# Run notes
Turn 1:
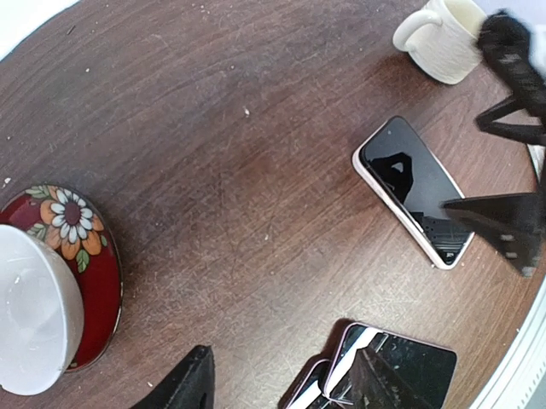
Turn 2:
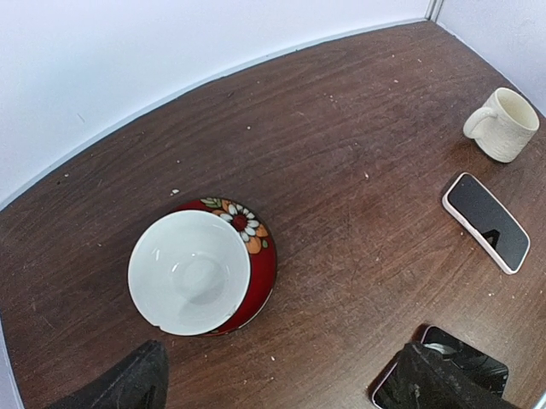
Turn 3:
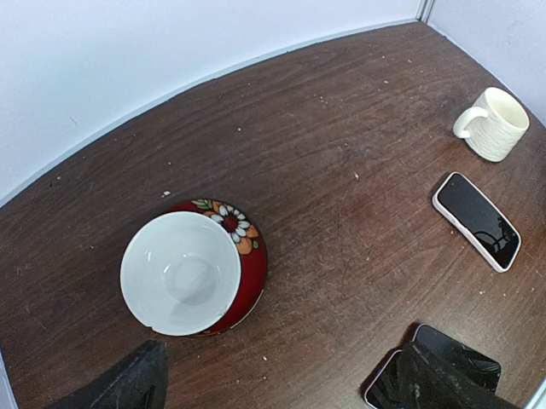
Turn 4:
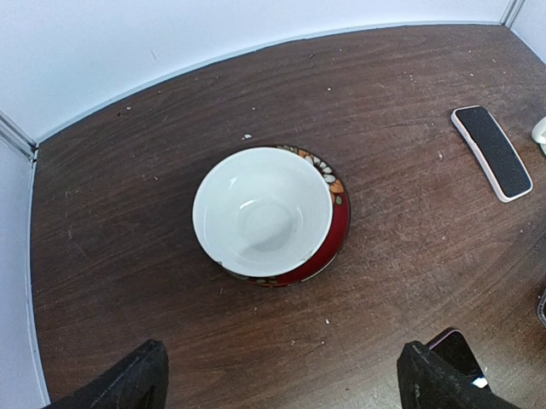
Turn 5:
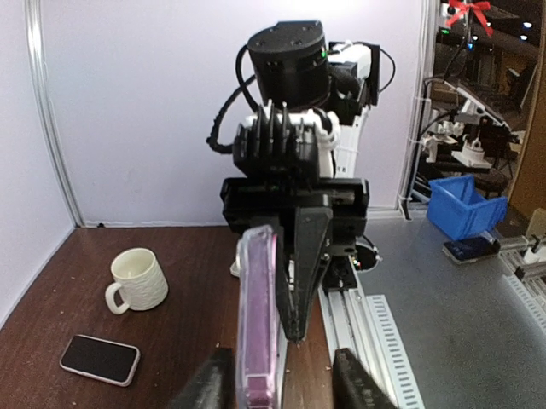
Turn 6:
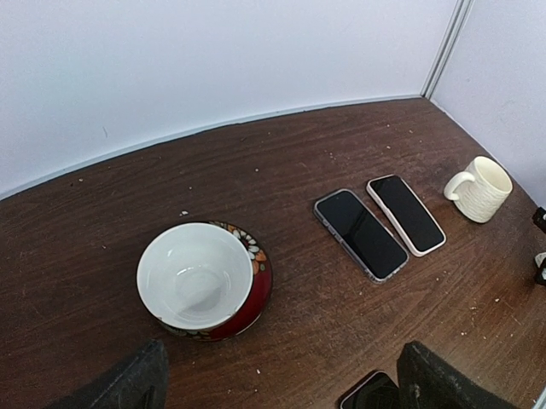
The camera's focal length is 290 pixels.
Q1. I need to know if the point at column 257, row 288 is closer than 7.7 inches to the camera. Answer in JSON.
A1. {"answer": false}

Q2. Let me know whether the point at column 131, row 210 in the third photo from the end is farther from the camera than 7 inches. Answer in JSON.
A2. {"answer": true}

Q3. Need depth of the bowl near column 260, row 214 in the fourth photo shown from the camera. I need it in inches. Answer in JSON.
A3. {"answer_in": 11.1}

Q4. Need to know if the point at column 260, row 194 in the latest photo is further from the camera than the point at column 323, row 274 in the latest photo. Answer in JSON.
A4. {"answer": true}

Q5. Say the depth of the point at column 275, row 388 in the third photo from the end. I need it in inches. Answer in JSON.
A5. {"answer_in": 9.5}

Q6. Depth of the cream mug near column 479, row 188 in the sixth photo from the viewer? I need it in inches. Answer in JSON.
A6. {"answer_in": 16.2}

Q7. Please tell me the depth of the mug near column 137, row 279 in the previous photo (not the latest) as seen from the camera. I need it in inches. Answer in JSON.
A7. {"answer_in": 18.1}

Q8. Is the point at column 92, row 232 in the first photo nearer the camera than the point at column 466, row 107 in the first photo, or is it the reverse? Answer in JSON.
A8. {"answer": "point at column 92, row 232 in the first photo"}

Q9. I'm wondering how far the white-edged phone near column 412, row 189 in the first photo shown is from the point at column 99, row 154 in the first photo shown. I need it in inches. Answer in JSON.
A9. {"answer_in": 11.3}

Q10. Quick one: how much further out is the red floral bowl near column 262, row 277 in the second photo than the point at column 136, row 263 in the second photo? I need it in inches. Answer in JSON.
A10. {"answer_in": 1.5}

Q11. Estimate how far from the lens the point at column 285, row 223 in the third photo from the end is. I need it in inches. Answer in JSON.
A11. {"answer_in": 11.0}

